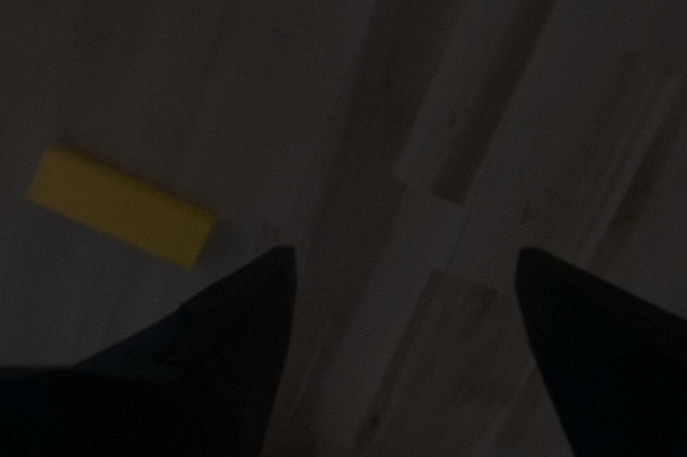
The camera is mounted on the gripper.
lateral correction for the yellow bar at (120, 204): Left
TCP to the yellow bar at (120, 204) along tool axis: 13.6 centimeters
